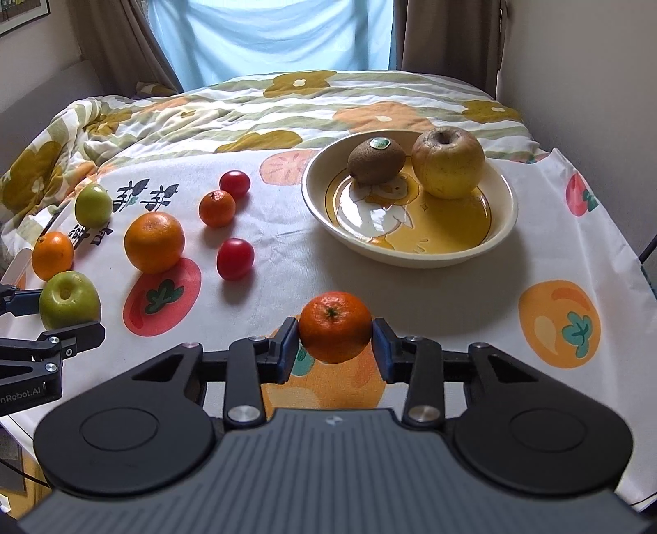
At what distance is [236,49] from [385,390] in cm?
170.1

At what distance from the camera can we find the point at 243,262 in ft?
0.762

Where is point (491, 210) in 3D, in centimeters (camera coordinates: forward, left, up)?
(26.6, -15.3, 4.0)

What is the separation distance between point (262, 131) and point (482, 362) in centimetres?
84.5

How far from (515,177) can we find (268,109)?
0.845m

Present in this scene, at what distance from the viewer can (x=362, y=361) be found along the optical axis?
0.190 meters

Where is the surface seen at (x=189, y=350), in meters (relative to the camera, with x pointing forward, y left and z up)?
(0.086, 0.045, -0.031)

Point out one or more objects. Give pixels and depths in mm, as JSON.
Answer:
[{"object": "kiwi", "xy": [376, 160], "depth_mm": 284}, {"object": "small mandarin", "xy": [335, 327], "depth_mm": 126}, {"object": "yellow apple", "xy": [448, 162], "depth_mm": 242}]

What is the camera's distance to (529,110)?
0.937 m

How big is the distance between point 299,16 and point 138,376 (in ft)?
5.416

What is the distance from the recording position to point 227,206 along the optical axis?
10.83 inches

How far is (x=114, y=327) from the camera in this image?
8.34 inches

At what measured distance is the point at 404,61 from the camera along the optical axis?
1.228 m

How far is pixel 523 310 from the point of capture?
0.203m

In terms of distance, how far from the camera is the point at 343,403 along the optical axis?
0.564 feet

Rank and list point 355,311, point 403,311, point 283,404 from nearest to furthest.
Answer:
point 355,311
point 283,404
point 403,311

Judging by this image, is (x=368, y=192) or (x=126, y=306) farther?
(x=368, y=192)

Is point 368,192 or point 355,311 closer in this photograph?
point 355,311
